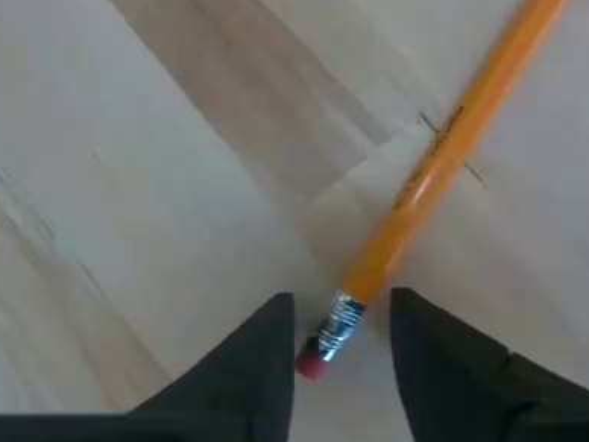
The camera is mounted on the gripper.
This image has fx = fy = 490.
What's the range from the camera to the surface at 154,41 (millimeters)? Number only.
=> 93
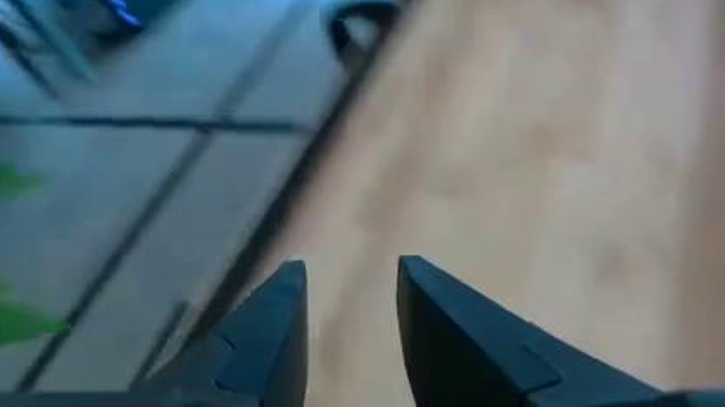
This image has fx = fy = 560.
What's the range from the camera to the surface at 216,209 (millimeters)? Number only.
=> 1987
